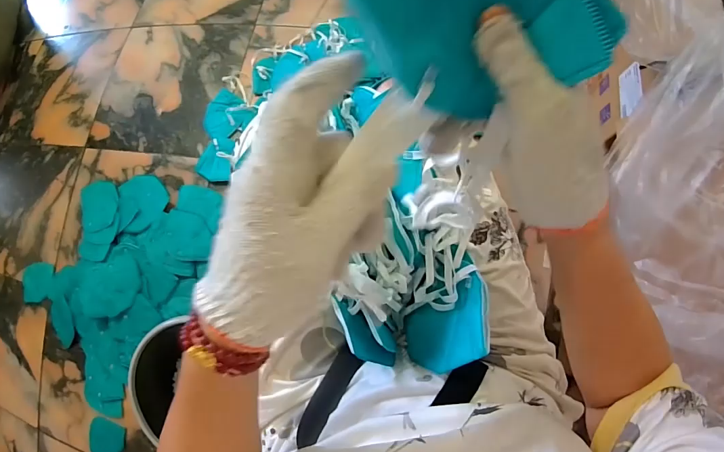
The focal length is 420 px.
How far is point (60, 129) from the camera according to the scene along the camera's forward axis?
925 millimetres

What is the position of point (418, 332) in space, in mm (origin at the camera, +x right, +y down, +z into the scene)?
(58, 108, 412)

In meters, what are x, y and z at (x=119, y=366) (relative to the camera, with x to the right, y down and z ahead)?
(-0.538, 0.312, 0.776)

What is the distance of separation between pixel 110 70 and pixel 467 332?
1140 millimetres

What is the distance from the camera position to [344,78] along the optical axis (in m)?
0.198

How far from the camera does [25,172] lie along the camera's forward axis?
907 mm

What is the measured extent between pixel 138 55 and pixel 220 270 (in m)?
1.052

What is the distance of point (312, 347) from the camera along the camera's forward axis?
42.6cm

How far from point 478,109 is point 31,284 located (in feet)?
3.685

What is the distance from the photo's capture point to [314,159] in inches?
8.17

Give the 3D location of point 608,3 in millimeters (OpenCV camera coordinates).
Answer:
(125, -111, 159)

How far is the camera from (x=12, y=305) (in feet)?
2.726

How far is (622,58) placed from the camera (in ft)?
2.541

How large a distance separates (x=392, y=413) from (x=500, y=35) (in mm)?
314

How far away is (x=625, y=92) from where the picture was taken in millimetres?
717

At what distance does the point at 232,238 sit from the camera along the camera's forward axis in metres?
0.196
